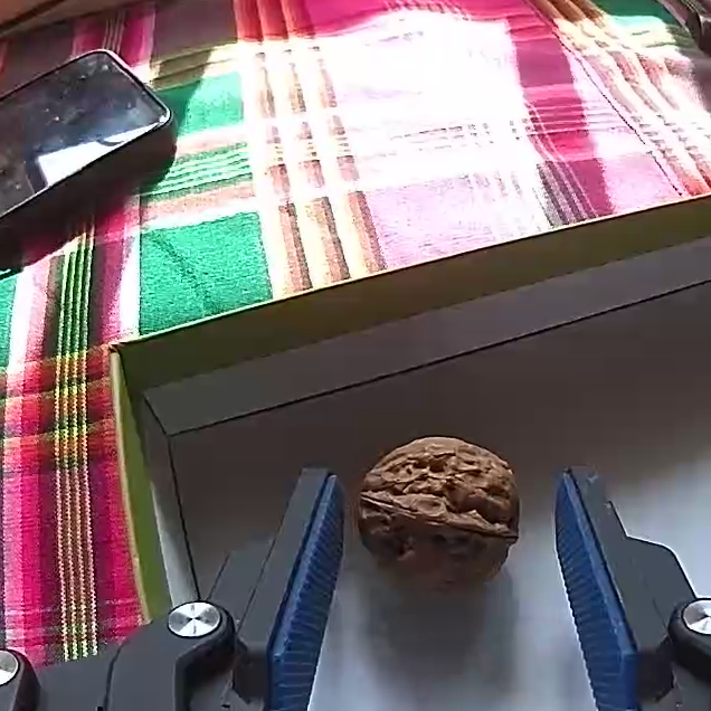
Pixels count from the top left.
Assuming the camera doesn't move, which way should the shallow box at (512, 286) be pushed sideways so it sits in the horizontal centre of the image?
Left.
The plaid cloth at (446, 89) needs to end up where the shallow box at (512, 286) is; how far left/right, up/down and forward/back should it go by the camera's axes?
14 millimeters right / 71 millimeters down / 82 millimeters back.
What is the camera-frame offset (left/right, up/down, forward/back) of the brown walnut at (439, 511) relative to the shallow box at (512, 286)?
15 millimeters left / 39 millimeters down / 34 millimeters back.
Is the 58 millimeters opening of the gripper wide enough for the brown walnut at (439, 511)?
Yes.
